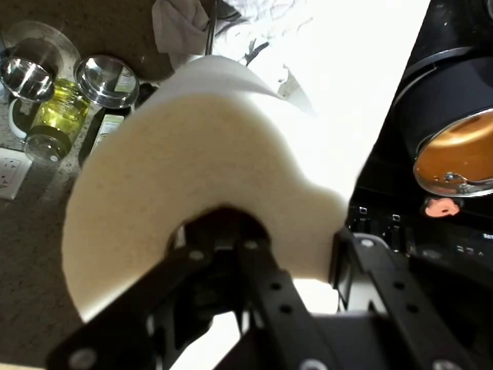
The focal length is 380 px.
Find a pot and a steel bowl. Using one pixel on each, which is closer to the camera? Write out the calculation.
Pot: pixel (491, 160), depth ≈ 70.9 cm
Steel bowl: pixel (105, 77), depth ≈ 78.3 cm
Depths: 70.9 < 78.3
Closer to the camera: pot
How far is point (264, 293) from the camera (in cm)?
9.4
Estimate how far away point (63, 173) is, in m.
0.765
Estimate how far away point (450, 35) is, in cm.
62.7
